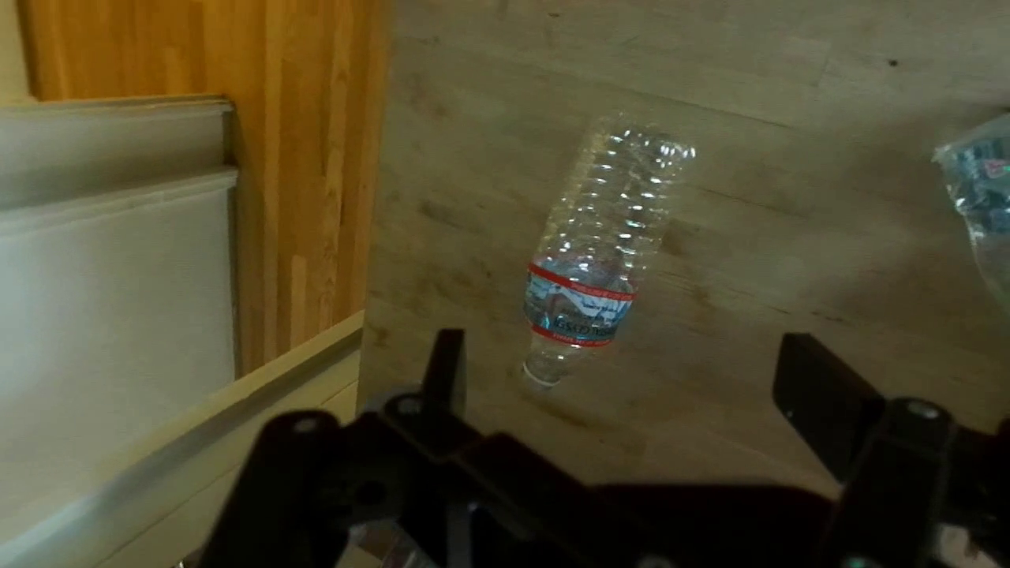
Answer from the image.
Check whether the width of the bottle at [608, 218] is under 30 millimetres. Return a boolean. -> false
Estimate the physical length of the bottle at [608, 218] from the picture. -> around 184 millimetres
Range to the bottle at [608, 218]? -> Depth: 345 millimetres.
